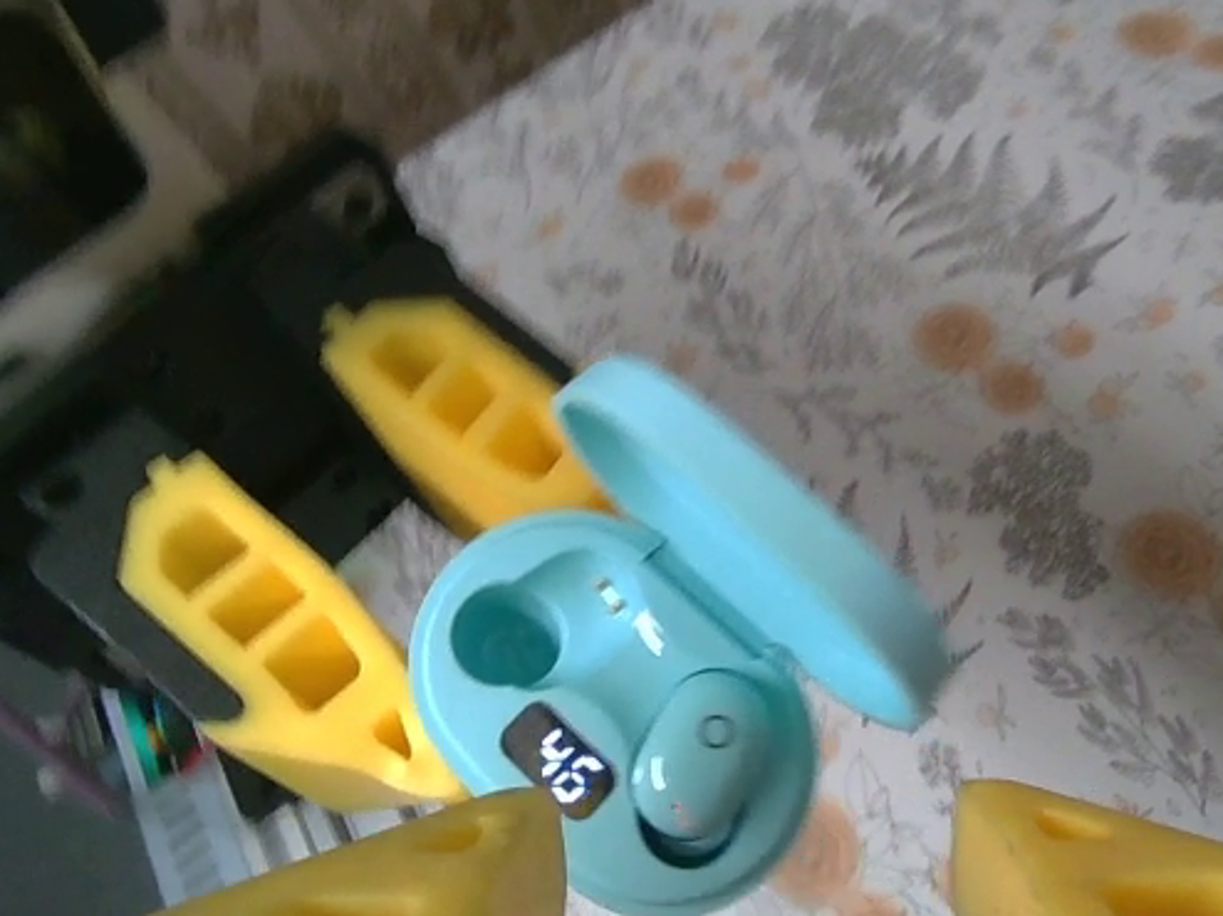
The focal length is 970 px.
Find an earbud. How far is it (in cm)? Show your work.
Position in the image: (704, 746)
Edges: (659, 832), (747, 679)
Apparent size = √((747 − 659)² + (832 − 679)²) = 177 px
Physical size ≈ 2.1 cm
Depth = focal length × physical size ÷ apparent size = 970 × 2.1 ÷ 177 = 11.5 cm
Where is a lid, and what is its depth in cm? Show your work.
Position in the image: (753, 535)
Edges: (575, 379), (934, 691)
Apparent size = √((934 − 575)² + (691 − 379)²) = 476 px
Physical size ≈ 5.4 cm
Depth = focal length × physical size ÷ apparent size = 970 × 5.4 ÷ 476 = 11.0 cm
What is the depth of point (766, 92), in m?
0.601
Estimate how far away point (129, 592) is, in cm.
13.1
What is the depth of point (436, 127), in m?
0.721
